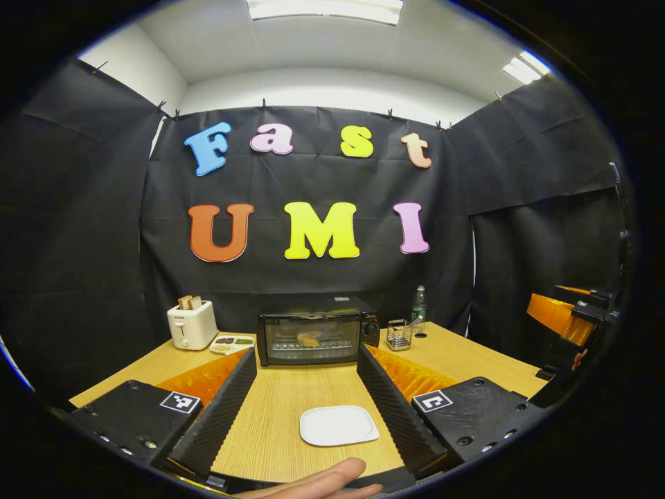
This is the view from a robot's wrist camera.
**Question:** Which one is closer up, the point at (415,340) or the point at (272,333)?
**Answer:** The point at (272,333).

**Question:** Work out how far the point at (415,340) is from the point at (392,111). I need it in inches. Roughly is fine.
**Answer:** 55 inches.

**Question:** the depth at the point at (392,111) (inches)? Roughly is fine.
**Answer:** 43 inches.

